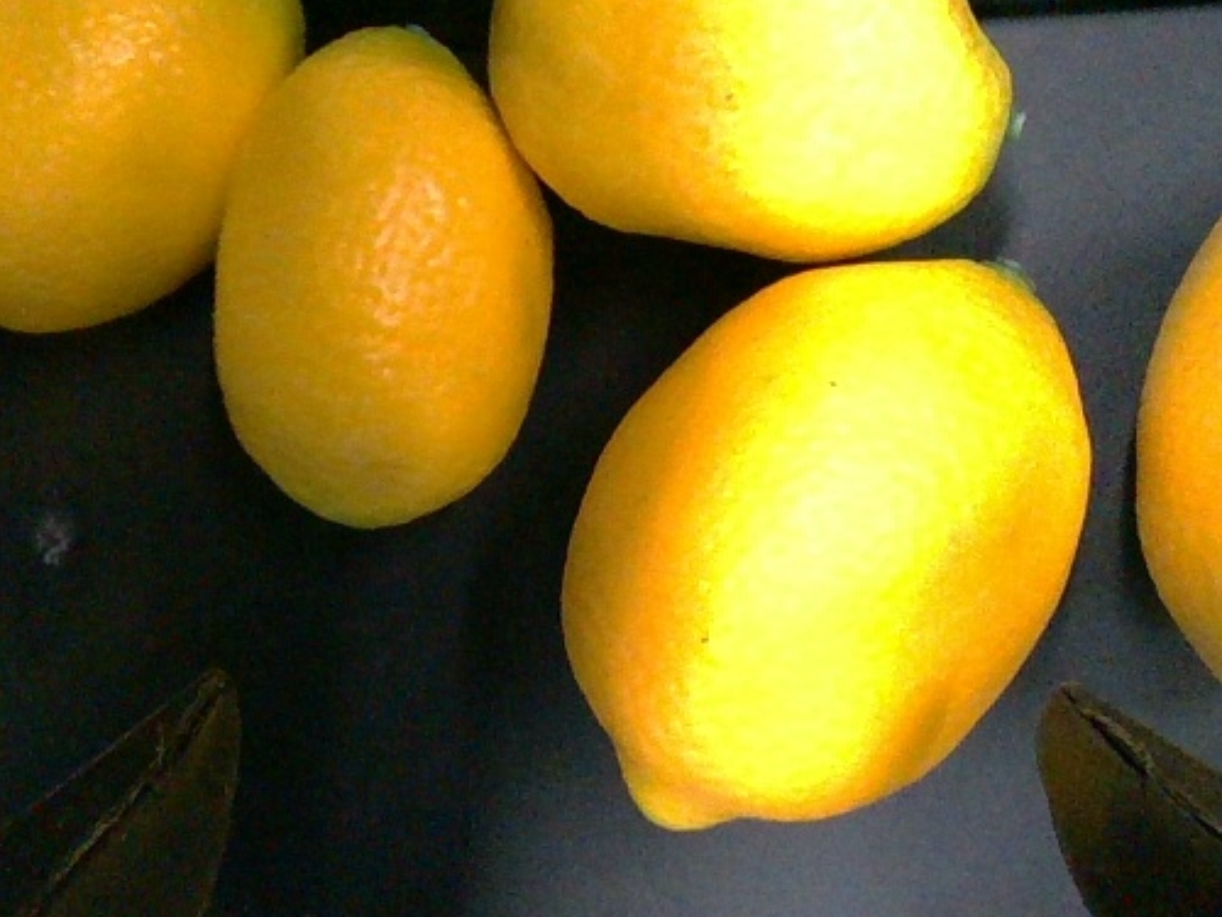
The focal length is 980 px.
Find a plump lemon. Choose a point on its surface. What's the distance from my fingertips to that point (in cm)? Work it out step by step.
Where the fingertips would meet: at (634, 714), depth ~ 10.0 cm
Plump lemon: at (824, 536), depth ~ 11.6 cm
Ahead = object depth - fingertip depth = 11.6 - 10.0 = 1.6 cm
Right of the fingertips ~ 2.4 cm
Down from the fingertips ~ -1.8 cm
Total distance = sqrt(ahead**2 + right**2 + down**2) = sqrt(1.6**2 + 2.4**2 + (-1.8)**2) = 3.4 cm
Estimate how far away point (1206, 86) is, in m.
0.157
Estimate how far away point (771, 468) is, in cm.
11.8
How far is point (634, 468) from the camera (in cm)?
13.0
